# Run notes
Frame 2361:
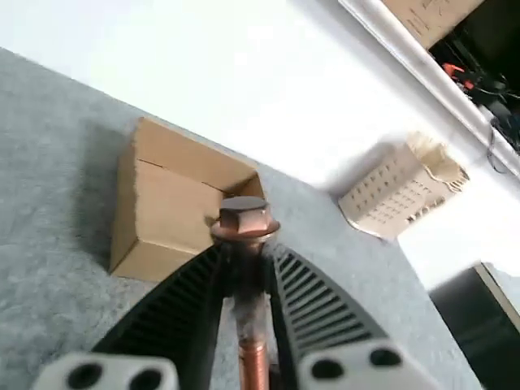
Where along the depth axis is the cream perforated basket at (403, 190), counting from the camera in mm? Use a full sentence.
Looking through the camera, the cream perforated basket at (403, 190) is about 580 millimetres away.
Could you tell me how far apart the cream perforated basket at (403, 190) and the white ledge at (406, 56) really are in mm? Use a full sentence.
The vector from the cream perforated basket at (403, 190) to the white ledge at (406, 56) has a length of 213 millimetres.
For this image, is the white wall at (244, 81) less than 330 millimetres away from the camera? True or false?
false
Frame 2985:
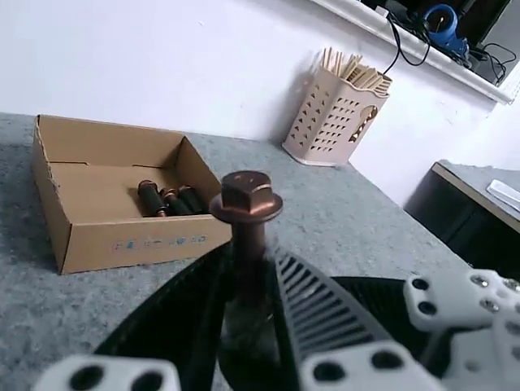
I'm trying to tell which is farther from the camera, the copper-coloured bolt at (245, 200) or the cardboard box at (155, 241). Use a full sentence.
Between the copper-coloured bolt at (245, 200) and the cardboard box at (155, 241), the more distant from the lens is the cardboard box.
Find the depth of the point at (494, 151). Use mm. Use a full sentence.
The range from the camera to the point at (494, 151) is 1281 millimetres.
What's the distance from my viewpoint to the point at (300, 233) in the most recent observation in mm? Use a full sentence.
The z-distance from the camera to the point at (300, 233) in the most recent observation is 457 millimetres.
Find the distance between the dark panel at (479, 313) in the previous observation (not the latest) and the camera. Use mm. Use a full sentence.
The range from the camera to the dark panel at (479, 313) in the previous observation (not the latest) is 1119 millimetres.
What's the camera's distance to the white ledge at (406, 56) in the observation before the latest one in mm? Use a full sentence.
The distance from the camera to the white ledge at (406, 56) in the observation before the latest one is 450 millimetres.
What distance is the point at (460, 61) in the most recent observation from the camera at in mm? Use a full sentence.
The range from the camera to the point at (460, 61) in the most recent observation is 794 millimetres.
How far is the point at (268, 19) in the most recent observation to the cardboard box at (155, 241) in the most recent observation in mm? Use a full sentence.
Measured point to point, the point at (268, 19) in the most recent observation and the cardboard box at (155, 241) in the most recent observation are 360 millimetres apart.
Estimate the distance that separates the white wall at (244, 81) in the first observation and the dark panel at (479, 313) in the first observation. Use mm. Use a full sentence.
The real-world distance between the white wall at (244, 81) in the first observation and the dark panel at (479, 313) in the first observation is approximately 1079 millimetres.
